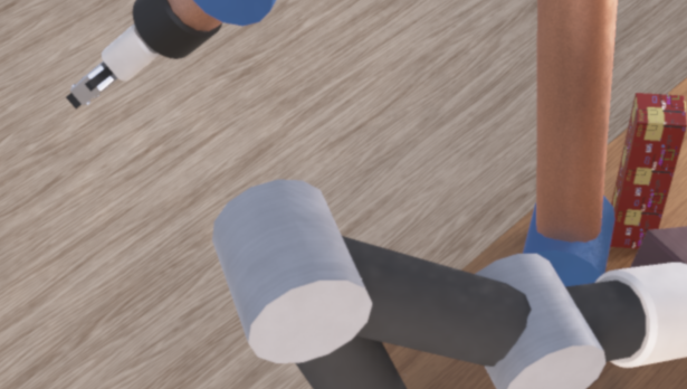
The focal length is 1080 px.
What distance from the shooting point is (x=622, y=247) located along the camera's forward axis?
1.161 m

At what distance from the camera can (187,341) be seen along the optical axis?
1888 millimetres

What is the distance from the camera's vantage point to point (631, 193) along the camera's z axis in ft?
3.600

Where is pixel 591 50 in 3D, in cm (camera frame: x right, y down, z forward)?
(17.6, -10.2, 77.0)

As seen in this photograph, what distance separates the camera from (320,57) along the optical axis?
2.369 metres

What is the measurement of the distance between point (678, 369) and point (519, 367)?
0.536m

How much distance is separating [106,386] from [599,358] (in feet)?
4.490

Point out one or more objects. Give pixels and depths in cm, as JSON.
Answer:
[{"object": "box", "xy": [647, 165], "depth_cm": 106.5}]

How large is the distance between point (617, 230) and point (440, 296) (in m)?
0.627

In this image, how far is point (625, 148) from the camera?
1.094m

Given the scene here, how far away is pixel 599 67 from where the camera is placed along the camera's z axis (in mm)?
785

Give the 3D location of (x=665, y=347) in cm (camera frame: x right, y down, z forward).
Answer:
(19.2, 9.1, 64.4)

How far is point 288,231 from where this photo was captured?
0.520m

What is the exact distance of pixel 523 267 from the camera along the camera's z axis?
24.27 inches

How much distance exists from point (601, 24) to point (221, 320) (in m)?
1.271
